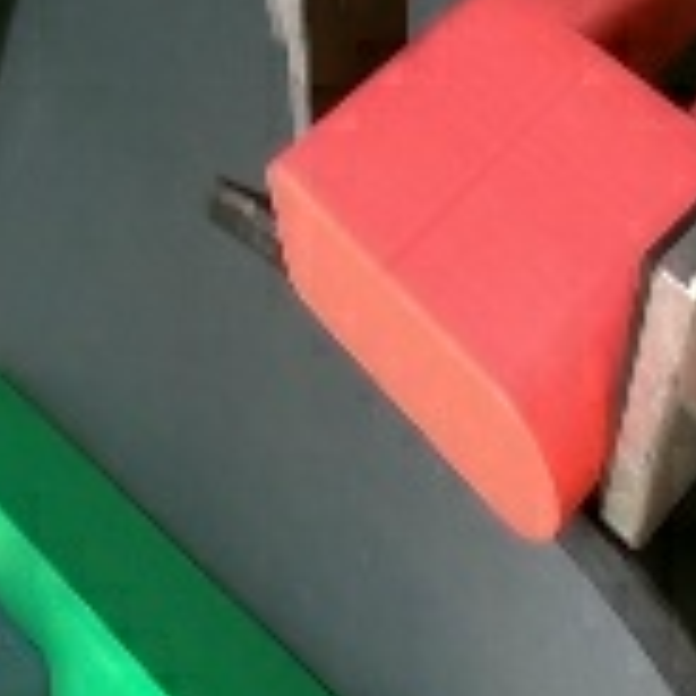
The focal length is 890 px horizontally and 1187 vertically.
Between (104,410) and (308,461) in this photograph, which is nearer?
(308,461)

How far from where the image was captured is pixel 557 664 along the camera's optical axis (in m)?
0.207

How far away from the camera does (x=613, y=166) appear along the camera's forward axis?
0.467ft

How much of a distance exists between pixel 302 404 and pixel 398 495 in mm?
40

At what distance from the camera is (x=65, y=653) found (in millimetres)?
244

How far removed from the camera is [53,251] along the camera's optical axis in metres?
0.343

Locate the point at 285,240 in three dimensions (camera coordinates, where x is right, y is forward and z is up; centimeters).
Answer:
(-1.1, 16.6, 1.4)

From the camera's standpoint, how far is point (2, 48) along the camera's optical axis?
371mm

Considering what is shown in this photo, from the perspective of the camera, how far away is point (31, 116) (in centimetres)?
35.7

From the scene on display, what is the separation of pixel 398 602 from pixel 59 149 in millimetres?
191

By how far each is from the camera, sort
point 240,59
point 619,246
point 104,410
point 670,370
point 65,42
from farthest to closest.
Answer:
point 65,42 > point 104,410 > point 240,59 > point 619,246 > point 670,370

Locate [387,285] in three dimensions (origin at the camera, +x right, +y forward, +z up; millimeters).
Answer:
(6, 135, 7)

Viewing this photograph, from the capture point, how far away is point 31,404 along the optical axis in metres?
0.343

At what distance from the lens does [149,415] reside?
305mm

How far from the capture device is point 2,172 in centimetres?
36.7

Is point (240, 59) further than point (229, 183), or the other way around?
point (240, 59)

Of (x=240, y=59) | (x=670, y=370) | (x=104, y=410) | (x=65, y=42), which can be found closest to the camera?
(x=670, y=370)

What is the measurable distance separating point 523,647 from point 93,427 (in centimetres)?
17.6

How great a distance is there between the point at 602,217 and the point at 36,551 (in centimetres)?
18.3

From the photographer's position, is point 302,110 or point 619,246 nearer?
point 619,246

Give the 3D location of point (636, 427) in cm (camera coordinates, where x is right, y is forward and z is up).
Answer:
(4.1, 12.2, -0.8)

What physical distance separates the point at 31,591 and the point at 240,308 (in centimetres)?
8.7

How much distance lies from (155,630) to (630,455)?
0.156 meters
